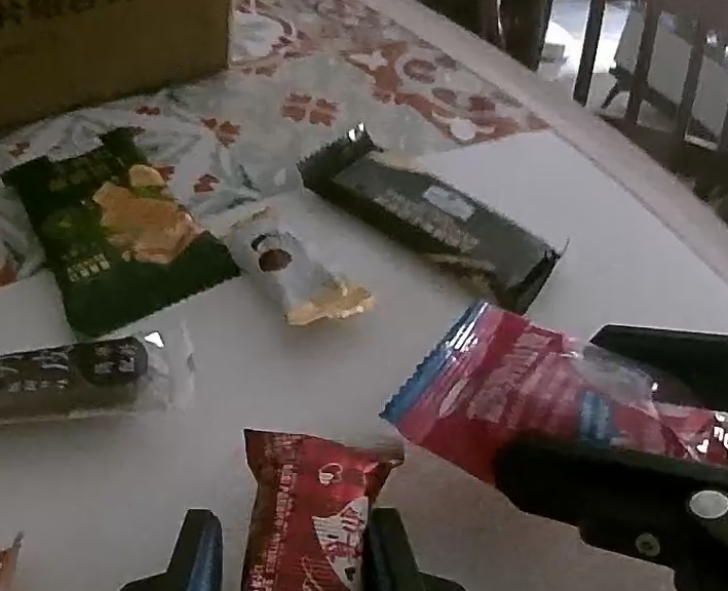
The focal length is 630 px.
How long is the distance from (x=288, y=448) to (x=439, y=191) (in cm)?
12.5

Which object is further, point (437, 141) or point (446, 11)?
point (446, 11)

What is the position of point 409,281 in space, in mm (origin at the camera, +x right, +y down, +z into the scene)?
(14, -4, 201)

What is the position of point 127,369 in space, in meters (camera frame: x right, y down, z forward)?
(-0.056, 0.017, 0.141)

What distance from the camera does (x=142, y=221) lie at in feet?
0.610

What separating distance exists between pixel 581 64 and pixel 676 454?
0.490 metres

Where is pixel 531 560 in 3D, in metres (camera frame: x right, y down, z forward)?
(0.042, 0.063, 0.141)

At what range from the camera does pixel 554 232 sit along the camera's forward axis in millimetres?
234

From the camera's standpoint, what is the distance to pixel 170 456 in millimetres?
146

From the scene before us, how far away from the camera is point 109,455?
0.468ft

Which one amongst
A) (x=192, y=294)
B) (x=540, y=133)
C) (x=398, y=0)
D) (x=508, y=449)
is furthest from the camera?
(x=398, y=0)

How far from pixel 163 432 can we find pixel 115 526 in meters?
0.028

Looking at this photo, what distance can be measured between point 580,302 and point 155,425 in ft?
0.469

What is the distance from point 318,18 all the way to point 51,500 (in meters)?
0.306

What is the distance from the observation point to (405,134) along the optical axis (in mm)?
264

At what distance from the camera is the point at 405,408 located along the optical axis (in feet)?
0.472

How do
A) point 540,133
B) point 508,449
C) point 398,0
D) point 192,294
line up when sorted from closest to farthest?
1. point 508,449
2. point 192,294
3. point 540,133
4. point 398,0

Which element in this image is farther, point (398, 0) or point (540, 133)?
point (398, 0)

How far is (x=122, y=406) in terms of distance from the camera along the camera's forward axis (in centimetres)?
14.1

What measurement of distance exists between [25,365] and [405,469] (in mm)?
98

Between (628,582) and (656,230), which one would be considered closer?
(628,582)

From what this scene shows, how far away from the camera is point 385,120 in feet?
0.887

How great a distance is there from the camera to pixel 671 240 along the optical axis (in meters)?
0.247
